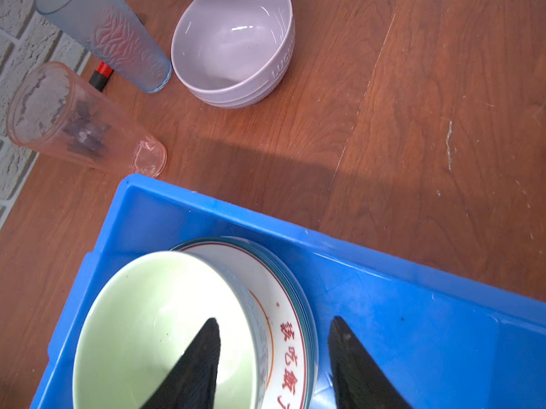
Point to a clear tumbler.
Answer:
(80, 120)

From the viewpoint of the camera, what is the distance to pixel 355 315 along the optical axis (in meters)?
0.227

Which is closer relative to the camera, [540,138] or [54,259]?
[540,138]

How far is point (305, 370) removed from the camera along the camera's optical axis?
0.188 metres

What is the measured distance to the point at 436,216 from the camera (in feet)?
0.754

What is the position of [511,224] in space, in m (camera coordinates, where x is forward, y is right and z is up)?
(0.212, 0.221, -0.017)

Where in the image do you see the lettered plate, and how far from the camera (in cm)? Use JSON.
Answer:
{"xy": [289, 350], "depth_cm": 20.3}

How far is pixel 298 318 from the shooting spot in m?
0.198

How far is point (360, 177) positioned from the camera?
0.258 meters

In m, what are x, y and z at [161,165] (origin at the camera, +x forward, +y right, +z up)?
(0.334, -0.163, 0.054)

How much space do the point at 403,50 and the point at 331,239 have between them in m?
0.257

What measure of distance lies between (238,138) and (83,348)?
0.832ft

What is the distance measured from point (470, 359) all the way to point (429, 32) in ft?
1.062

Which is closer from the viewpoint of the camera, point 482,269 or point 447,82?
point 482,269

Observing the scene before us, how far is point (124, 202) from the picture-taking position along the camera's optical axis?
218 millimetres

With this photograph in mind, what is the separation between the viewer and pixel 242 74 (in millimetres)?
326

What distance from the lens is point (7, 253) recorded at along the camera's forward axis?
1.286 feet

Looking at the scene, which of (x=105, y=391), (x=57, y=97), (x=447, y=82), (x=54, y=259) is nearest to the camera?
(x=105, y=391)

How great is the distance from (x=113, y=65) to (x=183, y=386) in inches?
15.59
